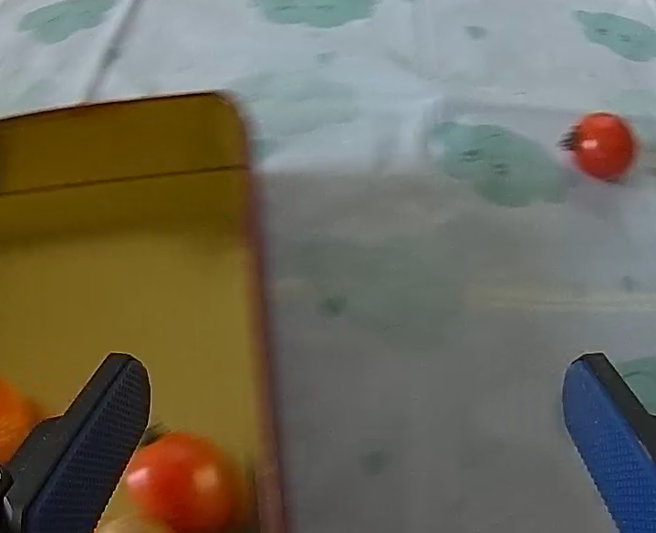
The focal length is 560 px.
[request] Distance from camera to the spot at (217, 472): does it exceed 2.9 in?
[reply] Yep
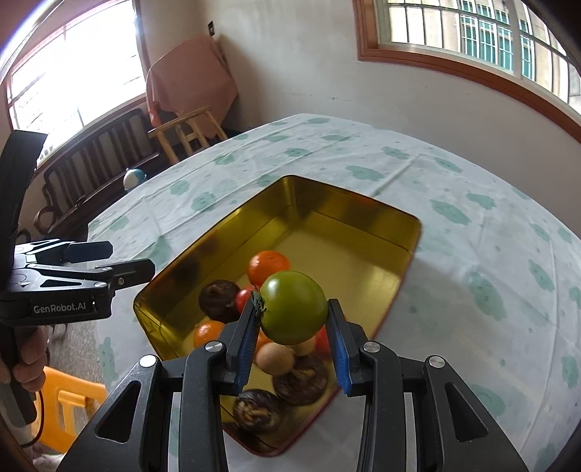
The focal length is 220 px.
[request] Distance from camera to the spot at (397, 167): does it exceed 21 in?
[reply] Nope
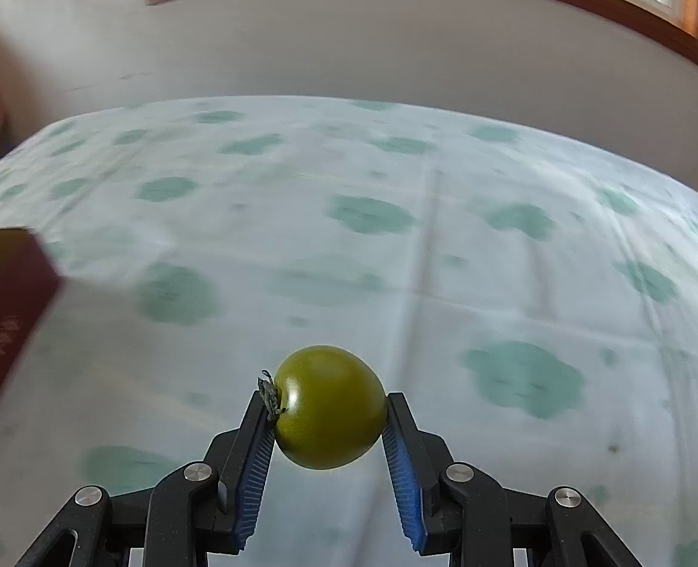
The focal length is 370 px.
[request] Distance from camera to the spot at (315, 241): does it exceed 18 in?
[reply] Nope
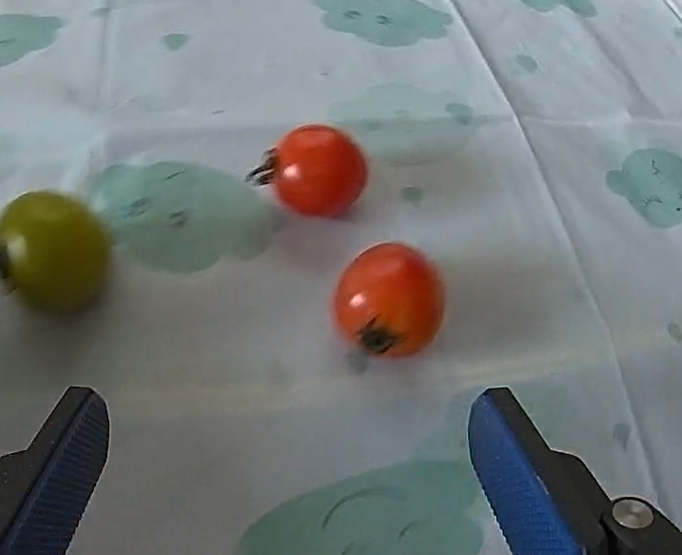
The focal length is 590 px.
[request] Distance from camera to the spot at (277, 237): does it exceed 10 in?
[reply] Nope
